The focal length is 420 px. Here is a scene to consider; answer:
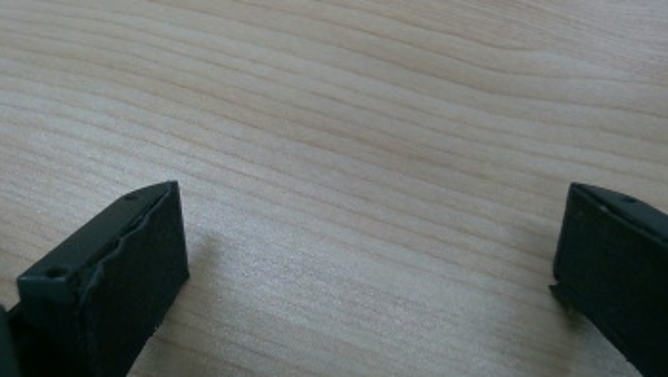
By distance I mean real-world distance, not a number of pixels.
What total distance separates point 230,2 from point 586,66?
0.379 ft

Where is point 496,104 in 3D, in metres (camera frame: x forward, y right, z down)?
(0.119, 0.047, -0.024)

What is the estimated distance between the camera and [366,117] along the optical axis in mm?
117

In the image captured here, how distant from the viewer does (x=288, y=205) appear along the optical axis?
10.6 centimetres

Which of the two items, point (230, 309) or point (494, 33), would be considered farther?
point (494, 33)

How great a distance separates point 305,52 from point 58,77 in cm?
7.6

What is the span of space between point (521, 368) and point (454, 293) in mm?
20

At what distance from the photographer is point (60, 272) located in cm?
5.7

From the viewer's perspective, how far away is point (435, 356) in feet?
0.298

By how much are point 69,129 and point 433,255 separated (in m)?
0.105

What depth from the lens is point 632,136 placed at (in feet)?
0.374

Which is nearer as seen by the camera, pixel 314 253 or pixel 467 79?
pixel 314 253

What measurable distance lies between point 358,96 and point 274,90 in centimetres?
2.5

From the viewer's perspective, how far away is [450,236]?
10.2 centimetres

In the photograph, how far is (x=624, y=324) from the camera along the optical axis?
70 mm

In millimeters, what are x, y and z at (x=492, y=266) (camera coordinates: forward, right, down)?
(99, 38, 19)

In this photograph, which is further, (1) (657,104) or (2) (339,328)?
(1) (657,104)

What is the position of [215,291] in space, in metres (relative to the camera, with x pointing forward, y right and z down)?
(0.097, -0.027, 0.024)

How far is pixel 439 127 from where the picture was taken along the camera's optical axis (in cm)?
11.6

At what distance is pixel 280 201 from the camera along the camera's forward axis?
0.349 ft

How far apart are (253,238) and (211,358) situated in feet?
0.092
